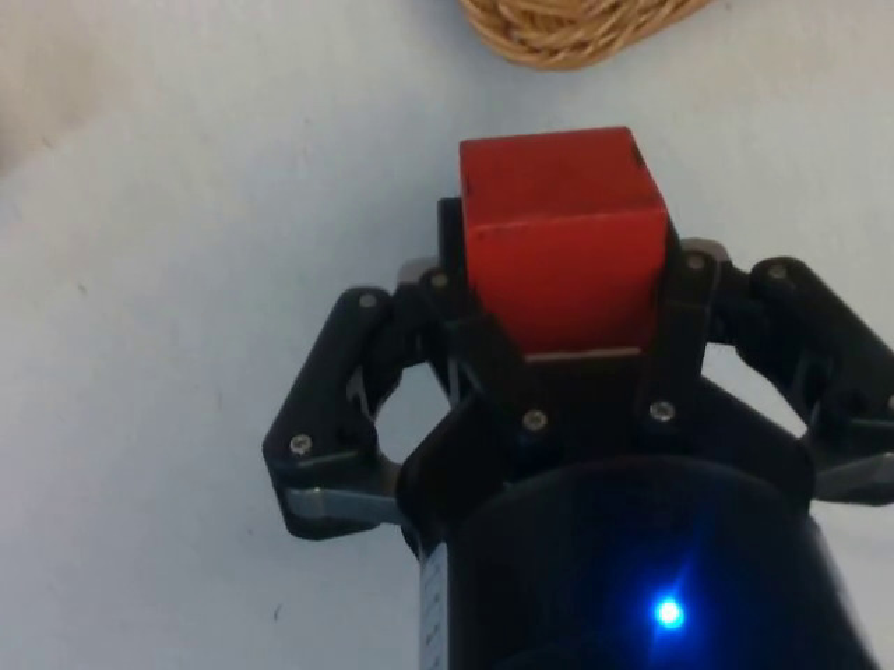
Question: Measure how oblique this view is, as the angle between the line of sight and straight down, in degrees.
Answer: about 35 deg

